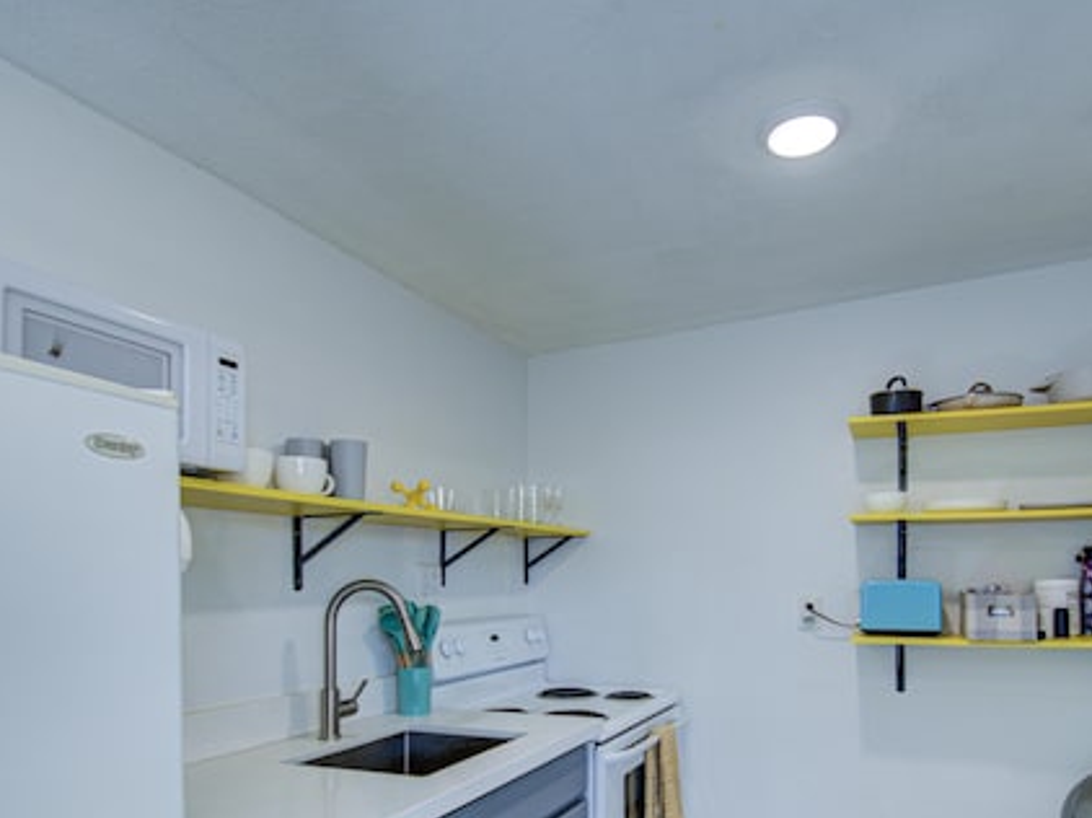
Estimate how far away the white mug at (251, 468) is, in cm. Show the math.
Edge pixels: (223, 476), (273, 476)
Real span ≈ 11.5 cm
Span in pixels = 273 - 223 = 50 px
Focal length ≈ 750 px
Depth = focal length × real span / span in pixels = 750 × 11.5 / 50 = 172.5 cm
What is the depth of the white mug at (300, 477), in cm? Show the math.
Edge pixels: (274, 473), (331, 477)
Real span ≈ 13.6 cm
Span in pixels = √((331 - 274)² + (477 - 473)²) = 57 px
Depth = focal length × real span / span in pixels = 750 × 13.6 / 57 = 178.9 cm
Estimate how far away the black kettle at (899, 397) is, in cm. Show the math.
Edge pixels: (868, 395), (924, 395)
Real span ≈ 18.1 cm
Span in pixels = 924 - 868 = 56 px
Depth = focal length × real span / span in pixels = 750 × 18.1 / 56 = 242.4 cm
